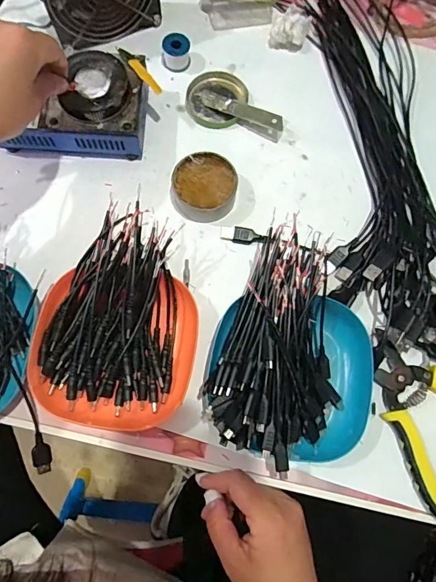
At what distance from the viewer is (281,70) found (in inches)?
18.75

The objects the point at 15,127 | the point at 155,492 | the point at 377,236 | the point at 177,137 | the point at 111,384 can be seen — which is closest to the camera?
the point at 15,127

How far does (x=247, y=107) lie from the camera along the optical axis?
1.481ft

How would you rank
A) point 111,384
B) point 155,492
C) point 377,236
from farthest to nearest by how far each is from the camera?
point 155,492 > point 377,236 > point 111,384

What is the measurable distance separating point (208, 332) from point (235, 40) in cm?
34.7

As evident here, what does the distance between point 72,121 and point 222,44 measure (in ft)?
0.68

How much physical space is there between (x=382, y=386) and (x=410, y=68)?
35.4cm

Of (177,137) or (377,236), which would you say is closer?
(377,236)

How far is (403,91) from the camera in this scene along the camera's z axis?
470mm

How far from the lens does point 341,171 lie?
0.45 m

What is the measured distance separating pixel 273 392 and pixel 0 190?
0.34m

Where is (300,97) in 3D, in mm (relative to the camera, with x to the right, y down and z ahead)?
(92, -214, 464)

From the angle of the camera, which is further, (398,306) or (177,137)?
(177,137)

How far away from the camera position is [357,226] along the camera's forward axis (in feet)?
1.40

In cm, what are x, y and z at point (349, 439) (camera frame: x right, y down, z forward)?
(11.1, 12.5, 35.4)

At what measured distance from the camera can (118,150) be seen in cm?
42.9

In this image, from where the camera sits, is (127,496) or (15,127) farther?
(127,496)

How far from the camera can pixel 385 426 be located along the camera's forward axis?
380 millimetres

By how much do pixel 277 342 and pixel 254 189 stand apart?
0.566 ft

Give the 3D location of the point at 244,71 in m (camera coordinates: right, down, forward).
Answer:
(0.030, -0.249, 0.477)

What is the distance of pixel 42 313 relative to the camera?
36.8cm

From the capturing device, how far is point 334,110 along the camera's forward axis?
0.46m

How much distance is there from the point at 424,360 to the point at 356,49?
0.36m
